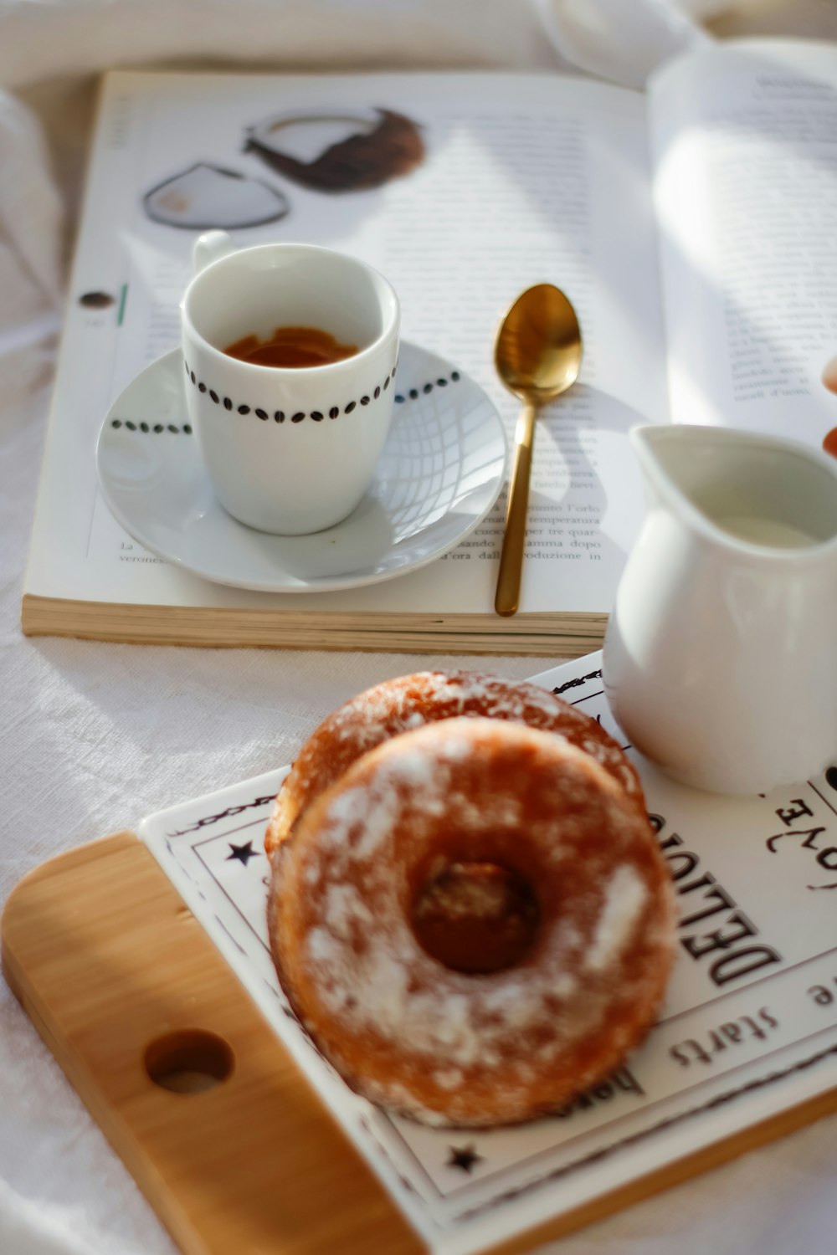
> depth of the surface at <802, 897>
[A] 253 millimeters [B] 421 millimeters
B
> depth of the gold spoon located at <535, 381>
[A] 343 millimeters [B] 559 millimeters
B
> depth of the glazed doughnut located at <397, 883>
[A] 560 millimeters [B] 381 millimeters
B
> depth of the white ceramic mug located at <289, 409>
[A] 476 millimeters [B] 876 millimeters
A
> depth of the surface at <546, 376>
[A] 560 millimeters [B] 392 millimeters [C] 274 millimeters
A
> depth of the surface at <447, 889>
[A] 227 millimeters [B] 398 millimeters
B
